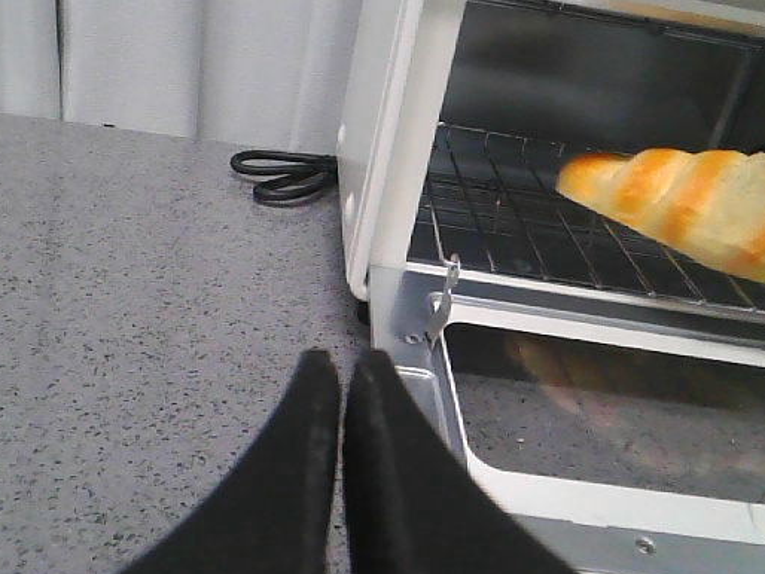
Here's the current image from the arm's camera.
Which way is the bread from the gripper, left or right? right
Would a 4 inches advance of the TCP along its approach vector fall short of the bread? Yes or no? yes
